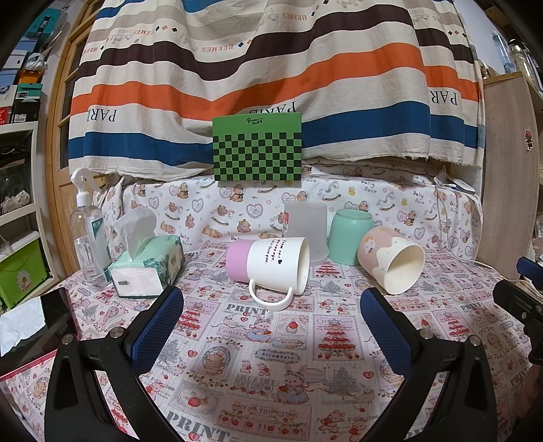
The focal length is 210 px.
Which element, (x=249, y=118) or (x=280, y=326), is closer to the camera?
(x=280, y=326)

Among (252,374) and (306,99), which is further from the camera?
(306,99)

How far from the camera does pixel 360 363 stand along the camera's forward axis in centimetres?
16.1

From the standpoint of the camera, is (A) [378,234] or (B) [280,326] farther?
(A) [378,234]

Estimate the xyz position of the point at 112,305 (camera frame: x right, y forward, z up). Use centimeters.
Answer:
(-24.0, 23.5, -11.9)

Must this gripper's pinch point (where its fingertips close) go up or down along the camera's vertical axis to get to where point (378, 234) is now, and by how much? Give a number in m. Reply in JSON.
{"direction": "up", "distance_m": 0.023}

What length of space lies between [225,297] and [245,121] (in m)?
0.31

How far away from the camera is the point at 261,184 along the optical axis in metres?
0.42

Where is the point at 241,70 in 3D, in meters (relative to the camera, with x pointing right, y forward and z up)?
(-0.066, 0.372, 0.354)

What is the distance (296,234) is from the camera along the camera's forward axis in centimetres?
36.8

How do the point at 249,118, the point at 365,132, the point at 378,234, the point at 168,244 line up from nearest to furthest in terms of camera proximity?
the point at 378,234 < the point at 168,244 < the point at 249,118 < the point at 365,132

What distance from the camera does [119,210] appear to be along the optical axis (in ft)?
1.48

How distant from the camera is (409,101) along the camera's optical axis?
276mm

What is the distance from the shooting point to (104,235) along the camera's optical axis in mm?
277

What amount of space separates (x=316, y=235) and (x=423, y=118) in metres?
0.32

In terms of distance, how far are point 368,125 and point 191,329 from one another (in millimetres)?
482

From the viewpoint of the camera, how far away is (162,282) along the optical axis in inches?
10.35

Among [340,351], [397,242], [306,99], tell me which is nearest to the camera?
[340,351]

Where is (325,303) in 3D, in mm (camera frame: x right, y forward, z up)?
(75, 263, -104)

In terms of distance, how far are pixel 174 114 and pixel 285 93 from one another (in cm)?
27.0

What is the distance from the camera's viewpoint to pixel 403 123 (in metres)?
0.30

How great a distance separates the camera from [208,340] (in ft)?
0.65

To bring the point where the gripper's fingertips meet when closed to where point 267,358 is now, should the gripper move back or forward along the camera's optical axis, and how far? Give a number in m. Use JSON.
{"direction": "forward", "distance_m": 0.047}

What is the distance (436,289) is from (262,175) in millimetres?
385

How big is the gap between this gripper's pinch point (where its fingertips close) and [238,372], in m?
0.11

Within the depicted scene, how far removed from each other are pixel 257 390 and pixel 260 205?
34.8 cm

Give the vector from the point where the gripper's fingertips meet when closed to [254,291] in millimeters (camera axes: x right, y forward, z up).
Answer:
(-21, 141, -51)
